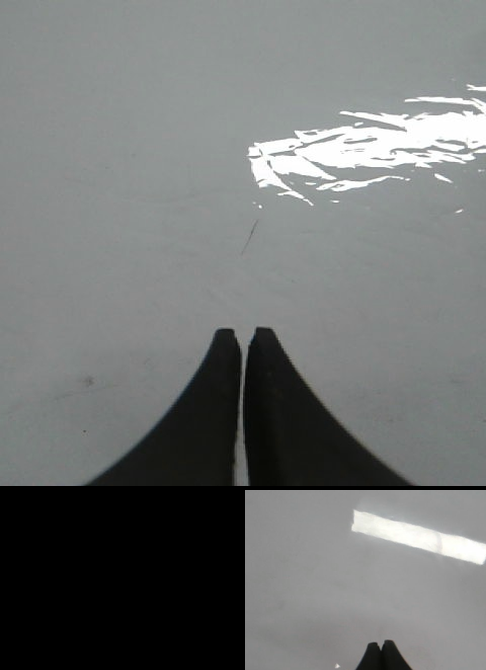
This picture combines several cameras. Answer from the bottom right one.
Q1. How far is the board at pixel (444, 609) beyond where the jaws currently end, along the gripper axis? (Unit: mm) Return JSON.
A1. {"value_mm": 80}

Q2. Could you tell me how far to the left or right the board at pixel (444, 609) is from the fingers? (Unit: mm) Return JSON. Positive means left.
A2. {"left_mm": -51}

